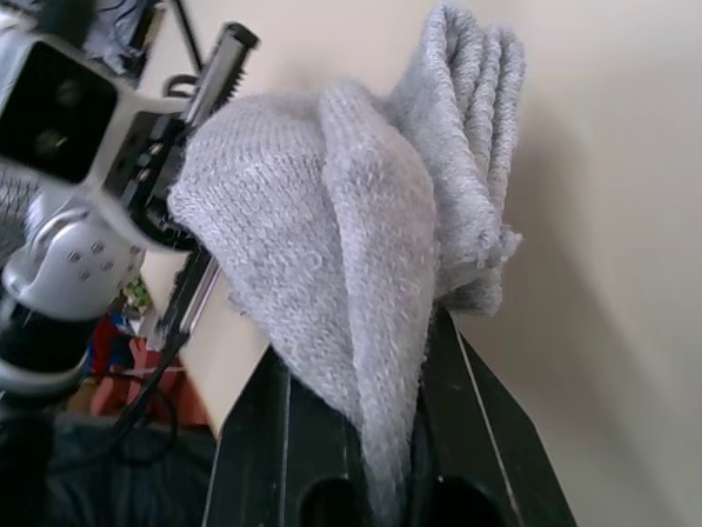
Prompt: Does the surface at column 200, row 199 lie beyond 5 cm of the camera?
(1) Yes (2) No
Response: 1

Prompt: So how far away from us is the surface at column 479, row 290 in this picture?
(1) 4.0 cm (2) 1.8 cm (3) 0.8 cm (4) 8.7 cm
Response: 4

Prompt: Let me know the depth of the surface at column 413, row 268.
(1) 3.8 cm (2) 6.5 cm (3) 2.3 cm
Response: 2

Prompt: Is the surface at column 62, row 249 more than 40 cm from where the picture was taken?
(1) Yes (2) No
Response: 2

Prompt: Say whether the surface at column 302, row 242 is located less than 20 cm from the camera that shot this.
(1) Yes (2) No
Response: 1

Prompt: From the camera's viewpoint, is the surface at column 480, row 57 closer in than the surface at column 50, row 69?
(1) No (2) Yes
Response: 2

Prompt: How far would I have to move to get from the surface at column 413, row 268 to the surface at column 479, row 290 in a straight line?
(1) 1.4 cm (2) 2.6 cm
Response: 2

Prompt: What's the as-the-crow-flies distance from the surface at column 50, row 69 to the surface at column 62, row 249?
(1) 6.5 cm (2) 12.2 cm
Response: 2

